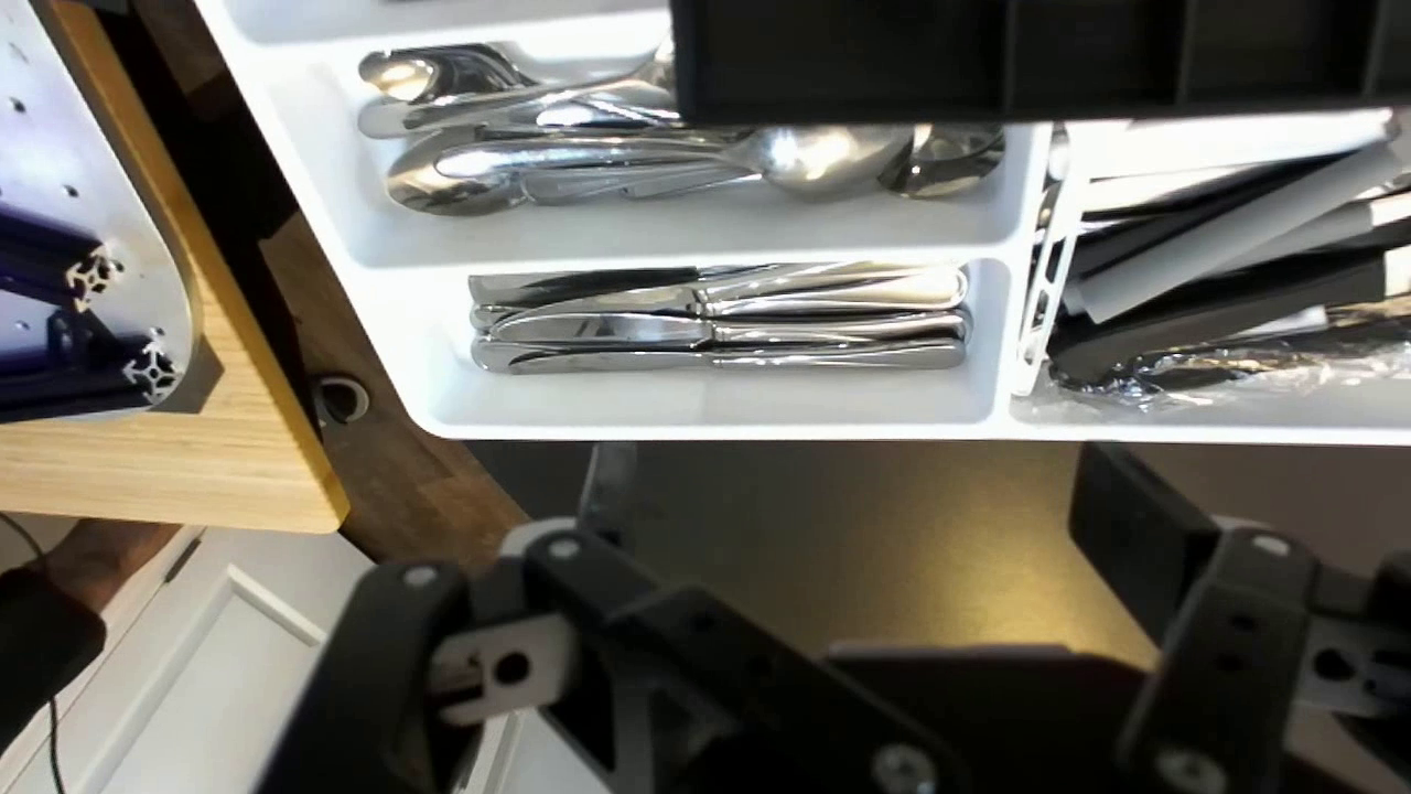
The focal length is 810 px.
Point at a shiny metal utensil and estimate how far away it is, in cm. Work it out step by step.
Location: (928, 354)
Opposite edges: (472, 355), (965, 357)
Span in the image = √((965 − 472)² + (357 − 355)²) = 493 px
Physical span ≈ 24.0 cm
Depth = focal length × physical span ÷ span in the image = 810 × 24.0 ÷ 493 = 39.4 cm
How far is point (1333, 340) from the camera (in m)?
0.319
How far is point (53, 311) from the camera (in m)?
0.421
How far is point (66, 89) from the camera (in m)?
0.337
